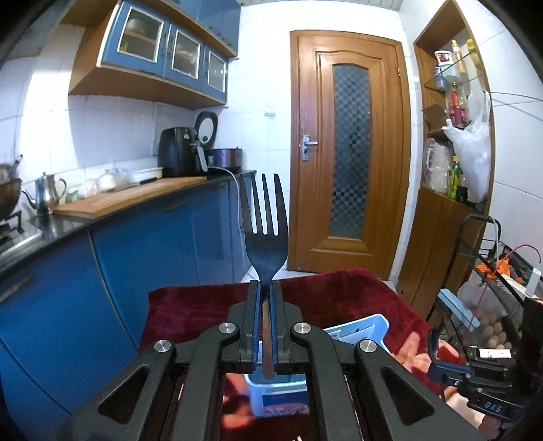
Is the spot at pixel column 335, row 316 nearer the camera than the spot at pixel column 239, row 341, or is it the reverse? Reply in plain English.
Closer: the spot at pixel column 239, row 341

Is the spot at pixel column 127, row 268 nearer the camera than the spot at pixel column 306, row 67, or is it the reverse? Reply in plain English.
Closer: the spot at pixel column 127, row 268

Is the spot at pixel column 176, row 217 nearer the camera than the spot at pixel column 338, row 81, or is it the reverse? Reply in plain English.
Closer: the spot at pixel column 176, row 217

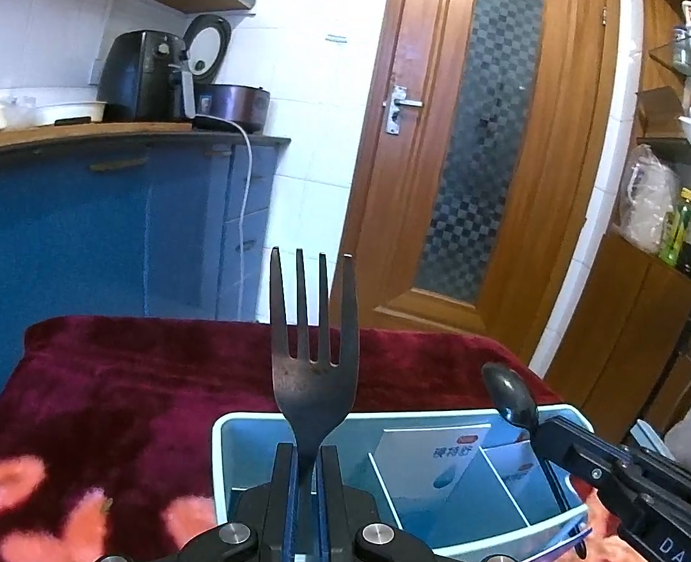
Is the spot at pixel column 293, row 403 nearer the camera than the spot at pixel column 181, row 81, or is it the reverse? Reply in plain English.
Closer: the spot at pixel column 293, row 403

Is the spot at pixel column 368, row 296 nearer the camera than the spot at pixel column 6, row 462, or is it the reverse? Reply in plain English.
Closer: the spot at pixel column 6, row 462

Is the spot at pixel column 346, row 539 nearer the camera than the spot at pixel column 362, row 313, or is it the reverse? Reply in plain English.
Closer: the spot at pixel column 346, row 539

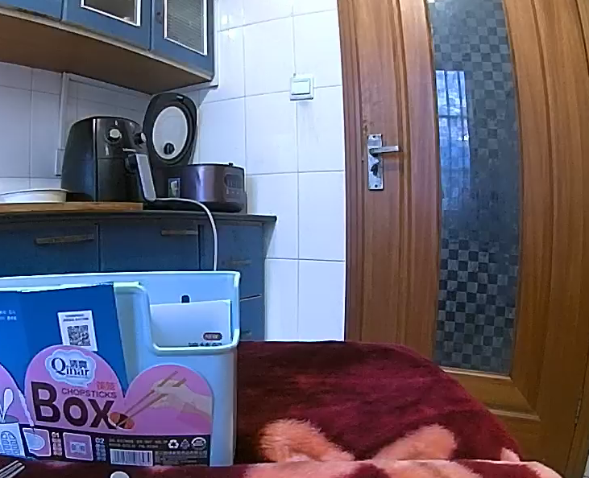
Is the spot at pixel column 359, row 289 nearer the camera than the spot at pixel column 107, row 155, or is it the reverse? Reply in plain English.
Closer: the spot at pixel column 107, row 155

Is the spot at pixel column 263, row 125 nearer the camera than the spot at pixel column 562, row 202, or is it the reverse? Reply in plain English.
Closer: the spot at pixel column 562, row 202

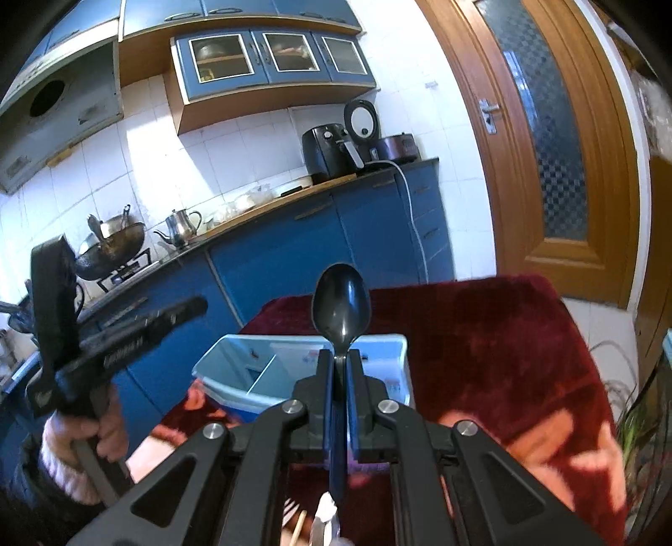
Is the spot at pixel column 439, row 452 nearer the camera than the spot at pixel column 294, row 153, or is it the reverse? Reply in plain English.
Closer: the spot at pixel column 439, row 452

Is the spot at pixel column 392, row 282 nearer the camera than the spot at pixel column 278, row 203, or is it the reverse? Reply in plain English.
Closer: the spot at pixel column 278, row 203

